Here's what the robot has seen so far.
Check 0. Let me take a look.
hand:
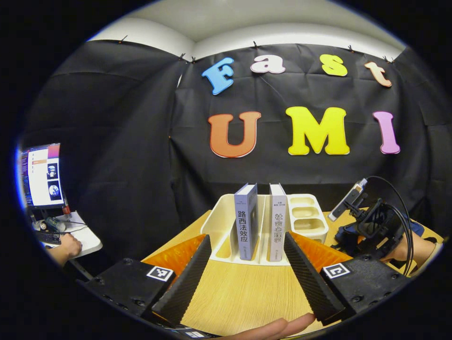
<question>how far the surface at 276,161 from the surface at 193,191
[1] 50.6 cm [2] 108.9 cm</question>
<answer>1</answer>
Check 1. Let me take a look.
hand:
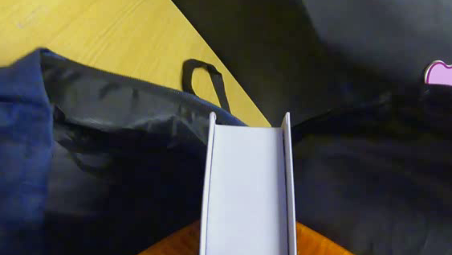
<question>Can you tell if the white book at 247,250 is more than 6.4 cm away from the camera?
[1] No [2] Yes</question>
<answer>2</answer>
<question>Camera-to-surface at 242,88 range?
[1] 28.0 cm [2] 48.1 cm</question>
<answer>2</answer>
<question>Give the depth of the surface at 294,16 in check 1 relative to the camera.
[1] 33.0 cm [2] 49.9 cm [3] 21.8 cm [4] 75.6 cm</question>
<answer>1</answer>
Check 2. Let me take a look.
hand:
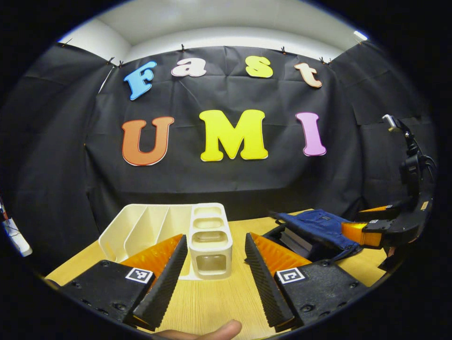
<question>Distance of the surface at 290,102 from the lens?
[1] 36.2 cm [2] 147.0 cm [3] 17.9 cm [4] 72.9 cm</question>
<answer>4</answer>
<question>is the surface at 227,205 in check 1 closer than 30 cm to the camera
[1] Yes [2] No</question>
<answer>1</answer>
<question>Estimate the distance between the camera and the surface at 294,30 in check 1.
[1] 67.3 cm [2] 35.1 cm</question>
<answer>2</answer>
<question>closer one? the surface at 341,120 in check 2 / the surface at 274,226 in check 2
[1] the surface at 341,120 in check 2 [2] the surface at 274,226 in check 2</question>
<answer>2</answer>
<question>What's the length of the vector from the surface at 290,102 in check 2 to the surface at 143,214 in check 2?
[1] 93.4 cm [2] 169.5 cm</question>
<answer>1</answer>
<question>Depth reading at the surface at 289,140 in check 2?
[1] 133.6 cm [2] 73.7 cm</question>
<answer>2</answer>
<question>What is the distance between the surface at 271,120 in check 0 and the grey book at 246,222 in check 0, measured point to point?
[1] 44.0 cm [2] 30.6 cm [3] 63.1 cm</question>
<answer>3</answer>
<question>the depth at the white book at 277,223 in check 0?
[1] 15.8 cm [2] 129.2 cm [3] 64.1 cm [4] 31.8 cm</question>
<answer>4</answer>
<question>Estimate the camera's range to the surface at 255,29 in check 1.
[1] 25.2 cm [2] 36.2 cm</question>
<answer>2</answer>
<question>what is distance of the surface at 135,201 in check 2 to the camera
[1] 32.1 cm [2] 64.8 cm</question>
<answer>2</answer>
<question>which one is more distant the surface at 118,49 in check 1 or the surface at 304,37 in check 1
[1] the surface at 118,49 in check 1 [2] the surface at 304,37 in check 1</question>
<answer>2</answer>
